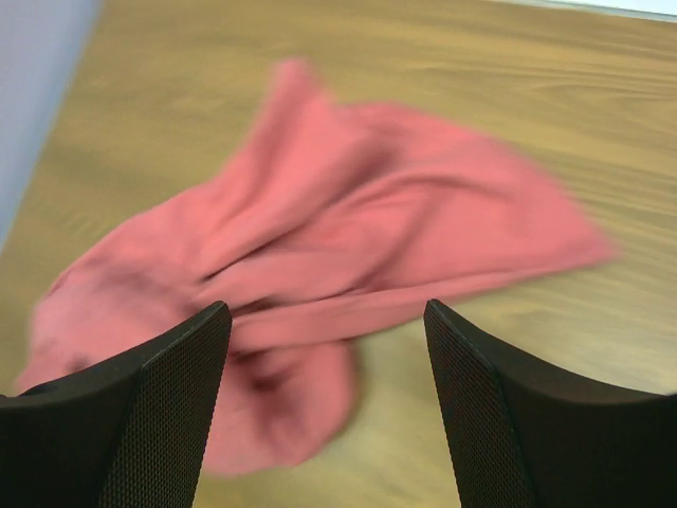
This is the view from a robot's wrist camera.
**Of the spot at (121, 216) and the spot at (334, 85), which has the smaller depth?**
spot at (334, 85)

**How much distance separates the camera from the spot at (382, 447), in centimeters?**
31.7

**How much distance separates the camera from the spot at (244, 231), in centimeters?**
34.4

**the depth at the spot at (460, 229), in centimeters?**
32.2

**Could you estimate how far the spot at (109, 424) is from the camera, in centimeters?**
7.5

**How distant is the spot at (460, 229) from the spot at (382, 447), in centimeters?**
17.7

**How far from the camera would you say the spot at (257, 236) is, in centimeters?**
34.1

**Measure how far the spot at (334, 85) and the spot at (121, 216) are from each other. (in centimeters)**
25.8

